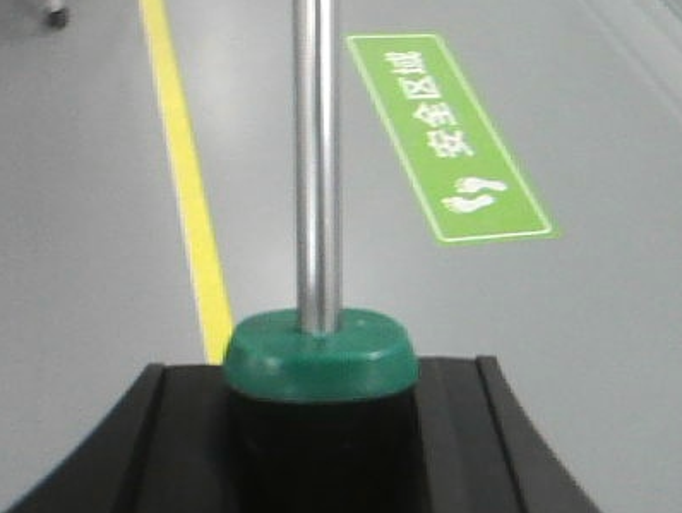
- distance from camera to the surface at (376, 282): 1.59 m
- estimated depth of the surface at (12, 422): 1.27 m
- deeper of the surface at (28, 409) and the surface at (526, 237): the surface at (526, 237)
